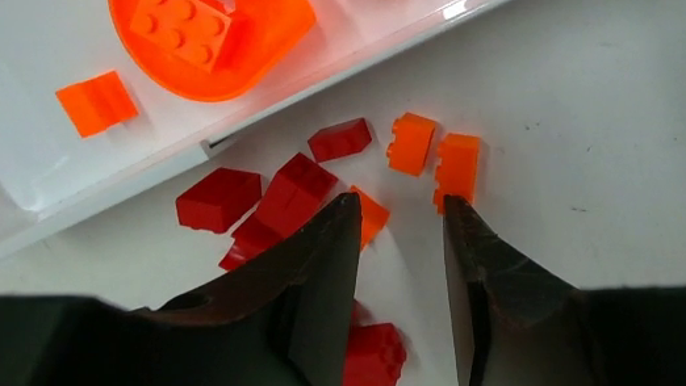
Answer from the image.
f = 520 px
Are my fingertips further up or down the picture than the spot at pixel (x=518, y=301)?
Up
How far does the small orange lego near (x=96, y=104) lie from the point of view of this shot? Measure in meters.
0.155 m
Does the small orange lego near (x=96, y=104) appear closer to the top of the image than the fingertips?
Yes
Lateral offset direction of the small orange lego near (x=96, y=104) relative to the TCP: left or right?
Left
